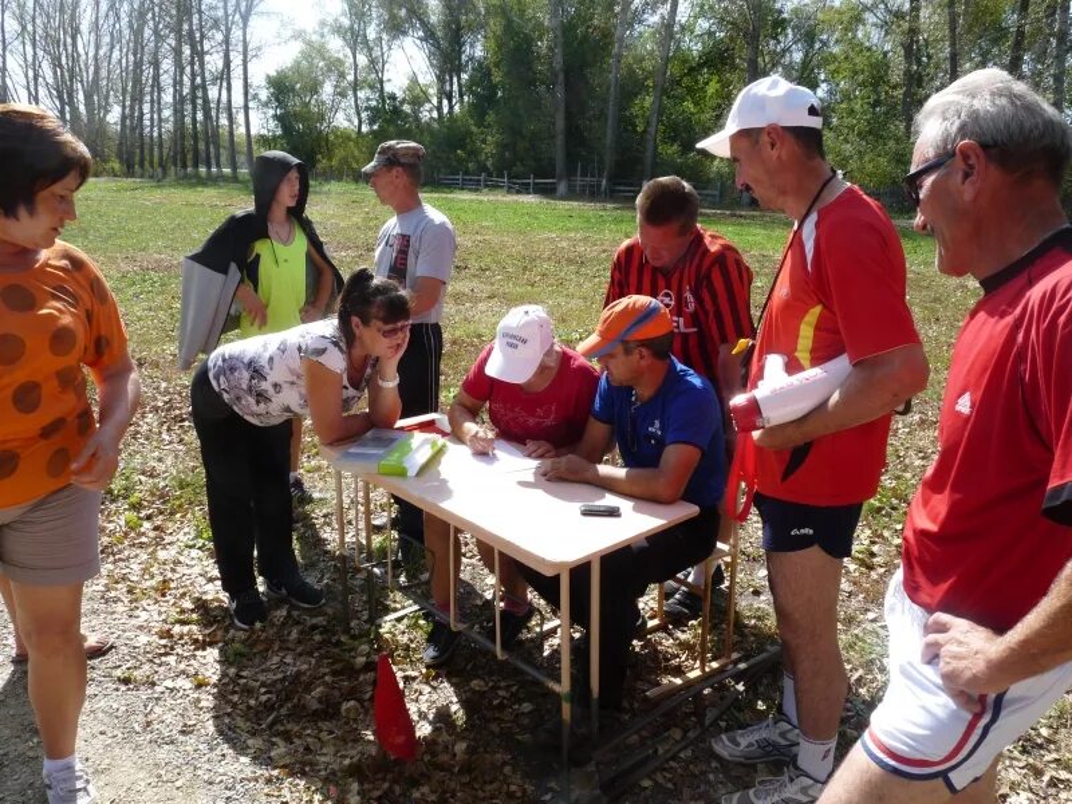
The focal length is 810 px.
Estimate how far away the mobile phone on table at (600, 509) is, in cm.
264.3
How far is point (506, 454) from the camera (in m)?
3.172
